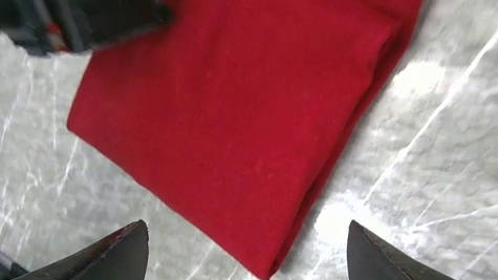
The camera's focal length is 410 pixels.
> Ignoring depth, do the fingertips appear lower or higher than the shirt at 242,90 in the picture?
Lower.
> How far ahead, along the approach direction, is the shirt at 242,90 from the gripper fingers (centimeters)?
16.2 centimeters.
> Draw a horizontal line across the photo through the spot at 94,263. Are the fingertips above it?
Yes.
